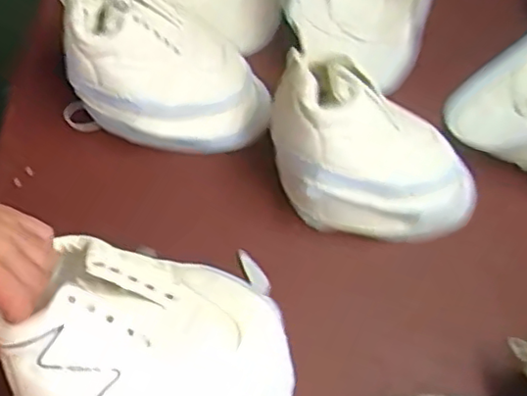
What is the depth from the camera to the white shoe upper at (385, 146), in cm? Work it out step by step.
Opposite edges: (278, 175), (472, 175)
Actual size across the view ≈ 20.2 cm
Size in pixels = 472 - 278 = 194 px
Focal length ≈ 630 px
Distance from the camera = focal length · actual size / size in pixels = 630 · 20.2 / 194 = 65.6 cm
